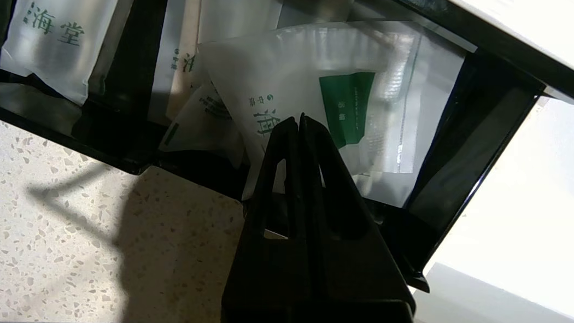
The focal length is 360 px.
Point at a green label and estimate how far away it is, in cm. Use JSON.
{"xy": [345, 107], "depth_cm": 14.5}
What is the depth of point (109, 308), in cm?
21.5
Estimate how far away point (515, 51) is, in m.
0.110
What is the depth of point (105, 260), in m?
0.206
